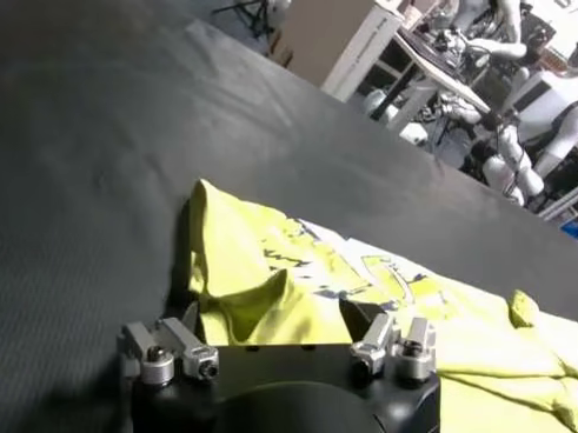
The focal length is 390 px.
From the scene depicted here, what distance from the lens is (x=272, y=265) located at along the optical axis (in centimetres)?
27.1

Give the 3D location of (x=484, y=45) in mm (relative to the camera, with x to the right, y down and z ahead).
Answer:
(1247, -1098, 2580)

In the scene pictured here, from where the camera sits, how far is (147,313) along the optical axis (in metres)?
0.206

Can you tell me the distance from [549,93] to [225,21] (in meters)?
2.352

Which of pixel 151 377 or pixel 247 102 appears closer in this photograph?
pixel 151 377

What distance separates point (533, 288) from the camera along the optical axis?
1.825 ft

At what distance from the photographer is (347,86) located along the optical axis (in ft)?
4.151

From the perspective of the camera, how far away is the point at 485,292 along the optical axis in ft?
1.438

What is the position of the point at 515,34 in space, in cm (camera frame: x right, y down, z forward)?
(142.0, -114.7, 255.3)

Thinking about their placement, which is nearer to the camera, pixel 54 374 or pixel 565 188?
pixel 54 374

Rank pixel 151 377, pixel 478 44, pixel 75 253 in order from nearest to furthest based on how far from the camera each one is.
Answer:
pixel 151 377 < pixel 75 253 < pixel 478 44

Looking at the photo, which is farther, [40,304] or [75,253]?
[75,253]

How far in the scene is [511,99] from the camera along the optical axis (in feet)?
6.880

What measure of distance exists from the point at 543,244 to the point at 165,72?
695 mm

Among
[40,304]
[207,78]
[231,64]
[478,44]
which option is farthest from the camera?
[478,44]

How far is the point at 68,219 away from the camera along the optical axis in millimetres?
215

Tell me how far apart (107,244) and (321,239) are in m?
0.163

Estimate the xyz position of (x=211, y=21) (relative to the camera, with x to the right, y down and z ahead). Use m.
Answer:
(-0.611, -1.518, 2.967)

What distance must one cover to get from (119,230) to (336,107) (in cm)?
43.6

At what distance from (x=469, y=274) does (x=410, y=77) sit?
7.163 feet

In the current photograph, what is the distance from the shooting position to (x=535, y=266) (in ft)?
2.027

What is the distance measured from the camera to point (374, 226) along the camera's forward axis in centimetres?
41.7

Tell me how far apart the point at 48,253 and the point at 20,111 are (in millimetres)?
116
